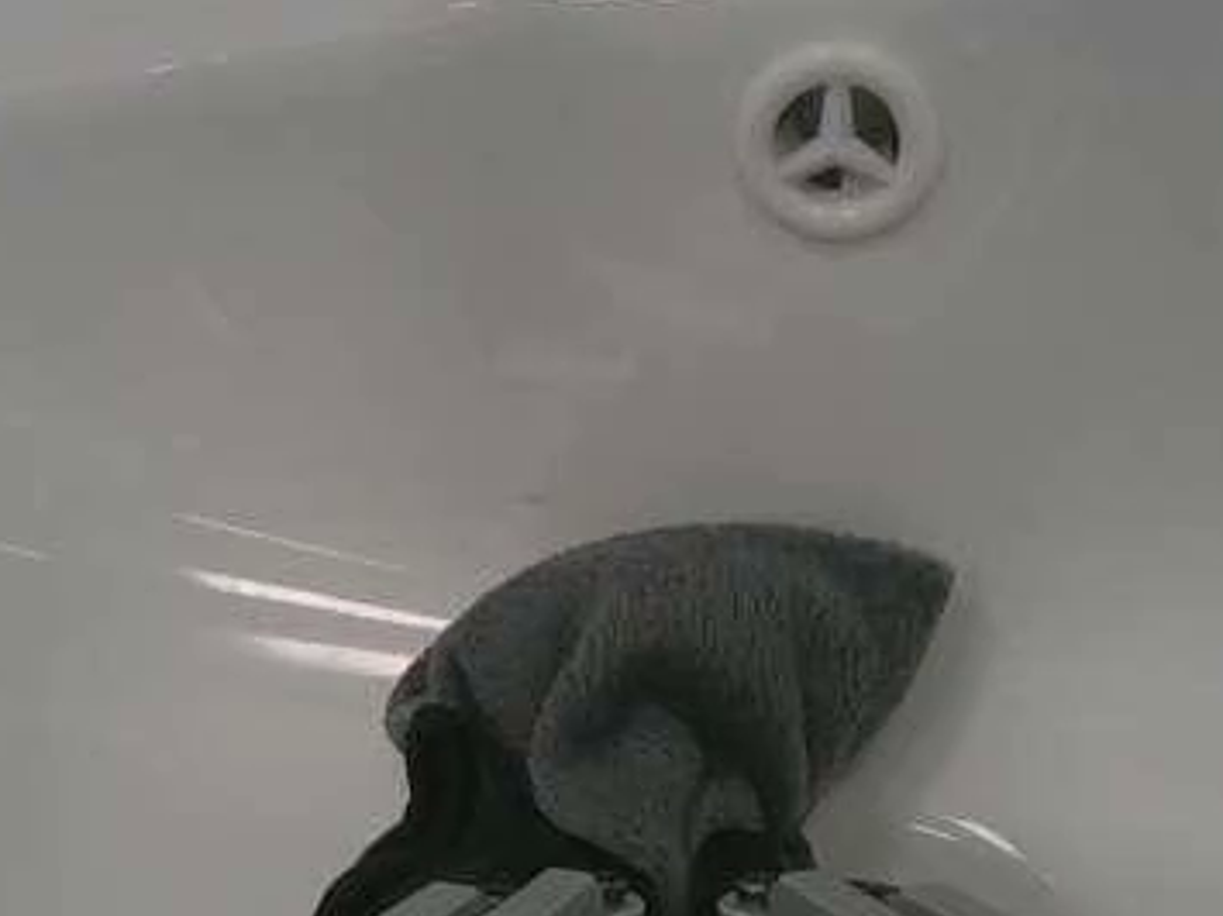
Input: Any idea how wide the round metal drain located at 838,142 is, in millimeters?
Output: 28
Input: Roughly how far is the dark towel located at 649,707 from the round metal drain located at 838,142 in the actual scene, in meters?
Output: 0.08
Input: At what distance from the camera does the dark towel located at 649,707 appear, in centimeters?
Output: 18
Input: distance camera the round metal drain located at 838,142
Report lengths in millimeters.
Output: 189
